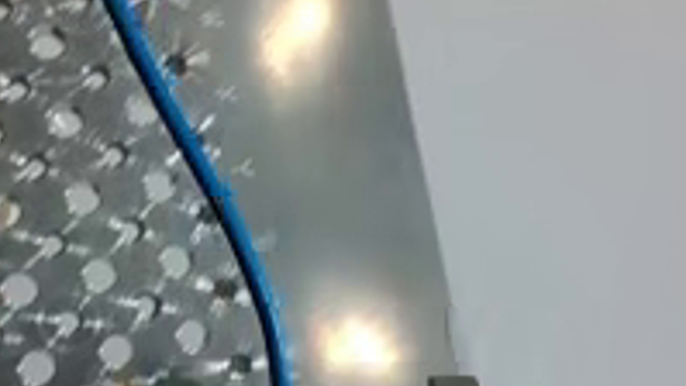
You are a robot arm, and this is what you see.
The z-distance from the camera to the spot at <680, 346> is 31.1 cm.
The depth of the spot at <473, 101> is 29.8 cm.
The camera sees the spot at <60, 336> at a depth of 25.3 cm.
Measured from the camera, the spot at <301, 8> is 28.4 cm away.
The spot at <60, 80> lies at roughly 26.2 cm from the camera.
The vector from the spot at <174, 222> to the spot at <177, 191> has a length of 0.8 cm.
